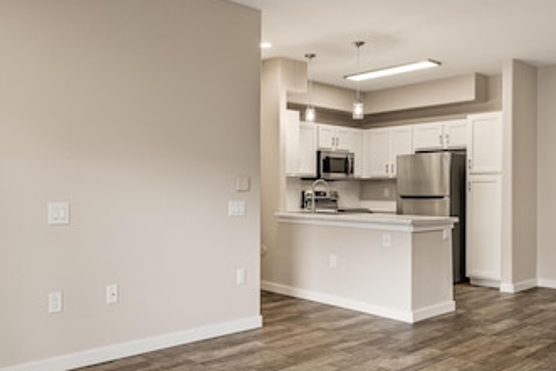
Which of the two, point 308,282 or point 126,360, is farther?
point 308,282

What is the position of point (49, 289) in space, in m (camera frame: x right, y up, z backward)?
(-1.46, -0.66, -3.10)

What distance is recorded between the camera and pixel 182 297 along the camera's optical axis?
3.86m

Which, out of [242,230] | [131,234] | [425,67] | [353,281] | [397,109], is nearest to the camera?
[131,234]

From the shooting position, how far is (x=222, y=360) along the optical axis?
356cm

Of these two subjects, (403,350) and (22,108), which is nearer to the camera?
(22,108)

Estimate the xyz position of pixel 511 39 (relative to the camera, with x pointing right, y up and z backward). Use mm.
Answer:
(2313, 1466, -5413)

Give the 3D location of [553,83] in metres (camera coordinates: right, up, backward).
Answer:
(3.32, 1.25, -6.63)

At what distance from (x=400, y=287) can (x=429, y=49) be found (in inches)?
104

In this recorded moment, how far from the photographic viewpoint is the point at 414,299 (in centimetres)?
476

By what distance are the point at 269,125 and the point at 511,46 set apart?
8.74ft

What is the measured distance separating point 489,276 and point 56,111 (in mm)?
5474

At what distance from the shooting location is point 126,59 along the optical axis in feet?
11.5

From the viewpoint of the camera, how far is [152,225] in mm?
3659

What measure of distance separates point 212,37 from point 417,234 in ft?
8.19

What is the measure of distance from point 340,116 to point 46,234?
5.46m

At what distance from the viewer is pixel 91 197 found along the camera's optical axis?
331 cm

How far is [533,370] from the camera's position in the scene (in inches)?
142

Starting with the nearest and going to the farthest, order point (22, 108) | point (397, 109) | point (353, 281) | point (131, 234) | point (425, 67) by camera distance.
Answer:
point (22, 108), point (131, 234), point (353, 281), point (425, 67), point (397, 109)

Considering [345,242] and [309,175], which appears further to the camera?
[309,175]

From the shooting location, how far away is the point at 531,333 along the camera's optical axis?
14.9ft

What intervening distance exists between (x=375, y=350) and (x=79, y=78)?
287cm

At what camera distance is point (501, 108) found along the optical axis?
22.1ft
